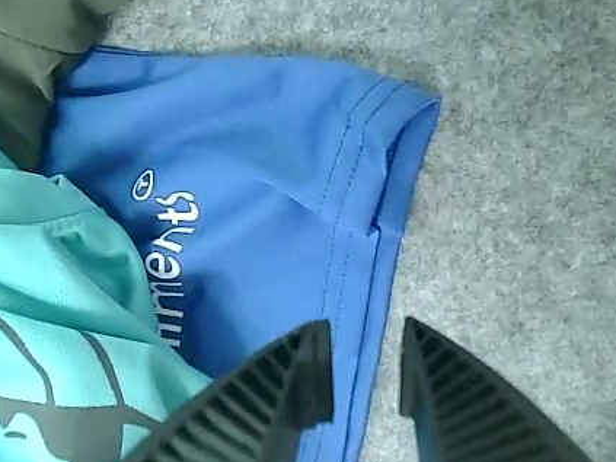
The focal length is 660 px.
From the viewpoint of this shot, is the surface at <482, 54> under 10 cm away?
Nope.

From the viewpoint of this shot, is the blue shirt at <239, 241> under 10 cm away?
Nope.

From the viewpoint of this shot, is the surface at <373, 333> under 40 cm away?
Yep.

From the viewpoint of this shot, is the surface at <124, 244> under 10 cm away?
Nope.

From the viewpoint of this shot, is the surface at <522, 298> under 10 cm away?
Nope.

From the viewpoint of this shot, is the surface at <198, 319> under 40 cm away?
Yep.

